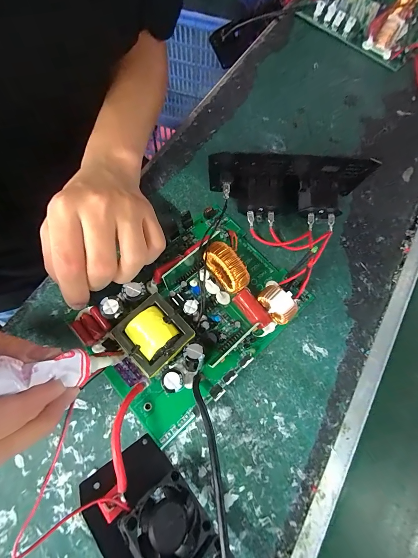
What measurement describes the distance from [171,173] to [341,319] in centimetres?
21.6

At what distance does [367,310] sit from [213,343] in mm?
139

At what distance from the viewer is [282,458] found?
0.19 m

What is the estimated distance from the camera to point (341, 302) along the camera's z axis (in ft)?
0.76

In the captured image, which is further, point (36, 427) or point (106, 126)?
point (106, 126)

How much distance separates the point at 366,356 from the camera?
0.718ft

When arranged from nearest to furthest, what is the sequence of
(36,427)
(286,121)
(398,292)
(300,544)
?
(36,427), (300,544), (398,292), (286,121)

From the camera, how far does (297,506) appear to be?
184 millimetres

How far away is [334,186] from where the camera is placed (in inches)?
9.39

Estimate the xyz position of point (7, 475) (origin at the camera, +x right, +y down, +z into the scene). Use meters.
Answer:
(-0.143, 0.139, 0.186)

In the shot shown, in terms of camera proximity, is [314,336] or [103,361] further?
[314,336]

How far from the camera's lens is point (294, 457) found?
0.19 meters

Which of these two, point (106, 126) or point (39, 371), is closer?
point (39, 371)

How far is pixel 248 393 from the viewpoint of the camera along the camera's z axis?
0.21 m

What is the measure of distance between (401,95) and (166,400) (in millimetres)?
434

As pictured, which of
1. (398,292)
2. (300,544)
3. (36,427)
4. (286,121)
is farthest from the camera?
(286,121)

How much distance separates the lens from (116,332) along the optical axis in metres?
0.19

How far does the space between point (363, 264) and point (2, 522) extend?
1.119ft

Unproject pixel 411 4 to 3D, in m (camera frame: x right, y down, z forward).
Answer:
(0.247, -0.335, 0.321)

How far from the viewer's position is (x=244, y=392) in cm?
20.7

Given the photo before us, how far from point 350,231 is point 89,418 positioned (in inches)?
11.01

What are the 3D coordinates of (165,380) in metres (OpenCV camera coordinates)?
(-0.030, 0.071, 0.182)

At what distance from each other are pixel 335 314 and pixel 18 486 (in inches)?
10.73
